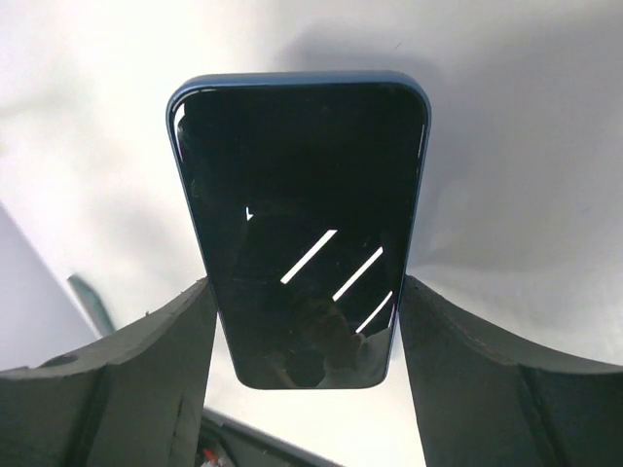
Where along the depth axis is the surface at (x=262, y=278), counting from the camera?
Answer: 13.1 centimeters
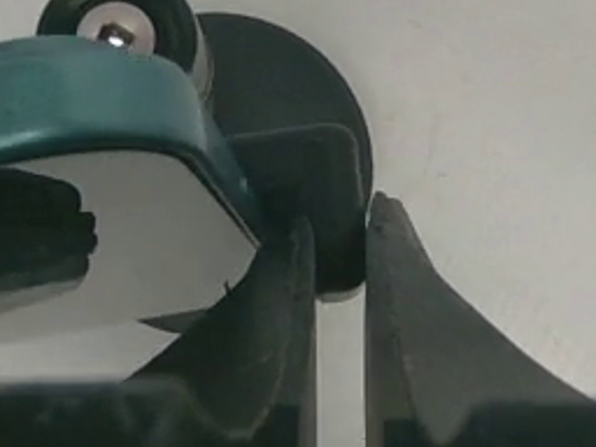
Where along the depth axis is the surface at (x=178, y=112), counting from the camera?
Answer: 10.3 centimeters
